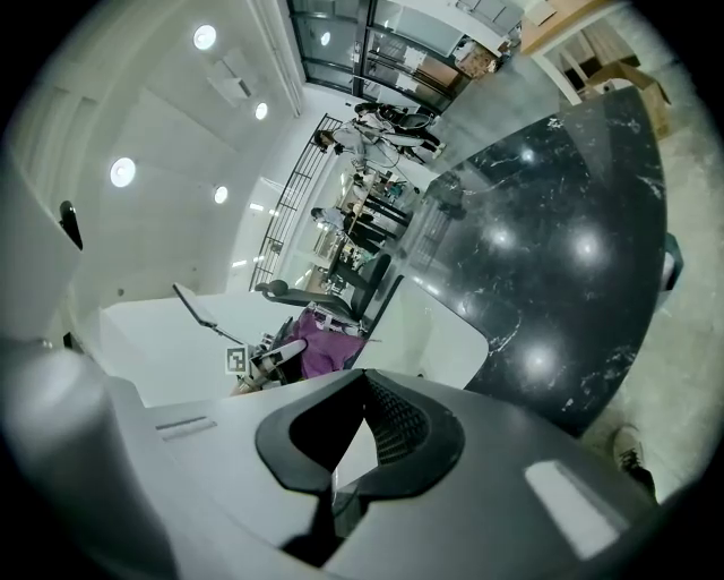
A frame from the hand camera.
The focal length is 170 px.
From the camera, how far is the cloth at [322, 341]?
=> The depth is 35.7 cm.
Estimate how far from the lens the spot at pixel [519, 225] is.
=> 13.1 cm.
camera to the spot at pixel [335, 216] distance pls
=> Roughly 303.5 cm from the viewpoint.
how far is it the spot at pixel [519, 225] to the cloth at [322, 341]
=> Somewhere around 37.9 cm.
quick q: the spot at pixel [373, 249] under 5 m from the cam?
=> Yes
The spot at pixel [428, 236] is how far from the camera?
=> That's 34.1 cm.
